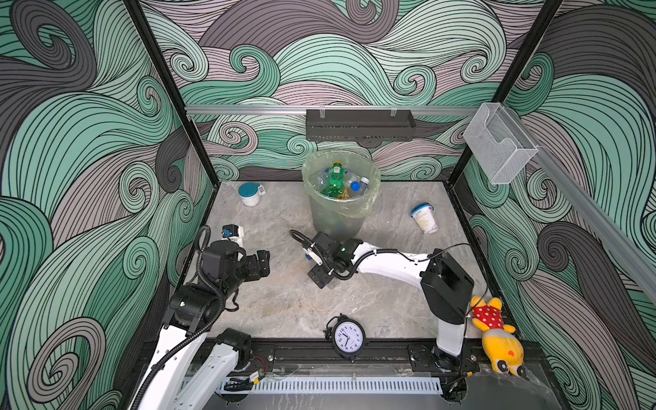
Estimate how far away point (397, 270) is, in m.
0.531
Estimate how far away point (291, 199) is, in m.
1.167
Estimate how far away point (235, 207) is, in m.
1.132
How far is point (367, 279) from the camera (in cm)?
91.5
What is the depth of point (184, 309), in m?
0.439
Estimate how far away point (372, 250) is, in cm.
59.4
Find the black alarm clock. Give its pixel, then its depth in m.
(346, 336), 0.766 m
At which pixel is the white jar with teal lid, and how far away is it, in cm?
(250, 193), 108.4 cm
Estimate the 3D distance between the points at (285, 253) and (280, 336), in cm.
29.7
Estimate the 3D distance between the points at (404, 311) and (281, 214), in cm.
62.1
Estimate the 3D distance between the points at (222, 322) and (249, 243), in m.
0.305
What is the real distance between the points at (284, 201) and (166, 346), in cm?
79.9
